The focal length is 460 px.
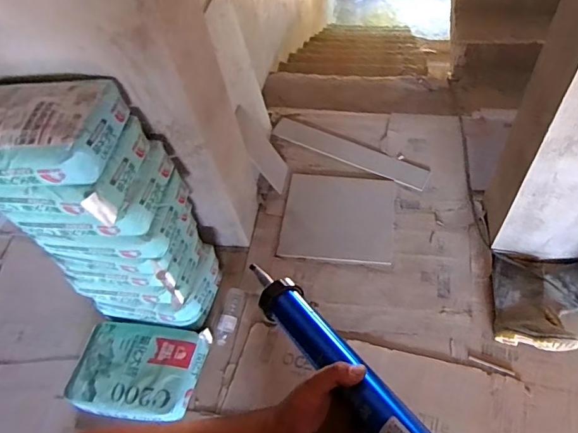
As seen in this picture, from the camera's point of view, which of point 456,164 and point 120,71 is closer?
point 120,71

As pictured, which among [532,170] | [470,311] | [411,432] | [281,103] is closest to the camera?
[411,432]

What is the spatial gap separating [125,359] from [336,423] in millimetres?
1355

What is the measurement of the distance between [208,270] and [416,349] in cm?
83.6

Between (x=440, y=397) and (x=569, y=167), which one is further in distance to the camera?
(x=440, y=397)

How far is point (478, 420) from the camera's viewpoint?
145.4 cm

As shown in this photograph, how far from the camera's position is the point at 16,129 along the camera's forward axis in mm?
1224

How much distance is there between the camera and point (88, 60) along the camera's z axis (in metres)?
1.34

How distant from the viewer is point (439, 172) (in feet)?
6.84

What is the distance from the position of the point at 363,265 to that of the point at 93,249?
3.229 feet

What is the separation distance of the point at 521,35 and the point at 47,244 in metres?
2.44

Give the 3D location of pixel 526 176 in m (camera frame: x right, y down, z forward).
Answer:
(0.755, -0.126, 1.352)

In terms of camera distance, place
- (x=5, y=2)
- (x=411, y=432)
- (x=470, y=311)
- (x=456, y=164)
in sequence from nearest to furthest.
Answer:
(x=411, y=432)
(x=5, y=2)
(x=470, y=311)
(x=456, y=164)

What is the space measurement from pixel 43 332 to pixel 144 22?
1.35m

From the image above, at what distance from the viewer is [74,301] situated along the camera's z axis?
198.0cm

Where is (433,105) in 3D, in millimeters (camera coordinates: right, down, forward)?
(839, -628, 2535)

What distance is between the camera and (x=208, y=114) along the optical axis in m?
1.48

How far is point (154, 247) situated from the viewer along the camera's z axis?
1419mm

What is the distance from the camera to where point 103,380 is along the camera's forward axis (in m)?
1.67

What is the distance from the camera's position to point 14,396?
1839 millimetres

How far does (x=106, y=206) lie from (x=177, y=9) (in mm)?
523

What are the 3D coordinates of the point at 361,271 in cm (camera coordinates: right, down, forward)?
(31.2, 23.0, 185.5)
